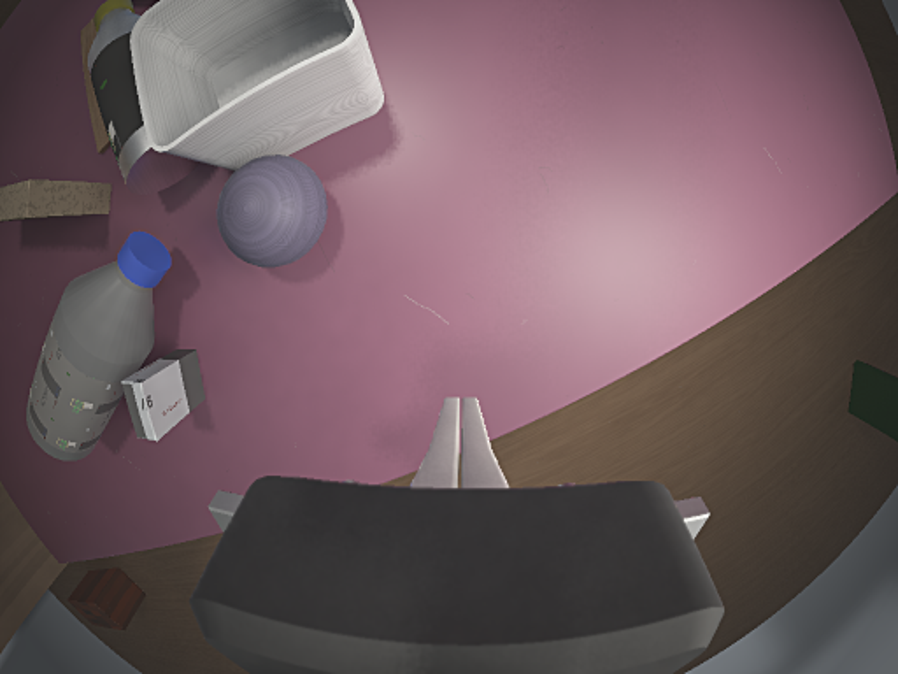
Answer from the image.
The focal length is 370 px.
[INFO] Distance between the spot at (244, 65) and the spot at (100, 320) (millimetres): 163
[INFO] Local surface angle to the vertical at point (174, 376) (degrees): 0
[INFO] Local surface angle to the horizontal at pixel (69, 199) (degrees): 90
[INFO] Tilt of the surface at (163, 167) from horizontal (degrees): 90
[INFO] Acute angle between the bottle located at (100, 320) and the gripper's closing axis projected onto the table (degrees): 39
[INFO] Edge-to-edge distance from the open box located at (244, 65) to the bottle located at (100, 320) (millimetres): 57
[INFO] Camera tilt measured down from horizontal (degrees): 74
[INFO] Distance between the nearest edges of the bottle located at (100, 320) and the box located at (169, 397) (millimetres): 5
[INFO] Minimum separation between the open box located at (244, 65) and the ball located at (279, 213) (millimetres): 4
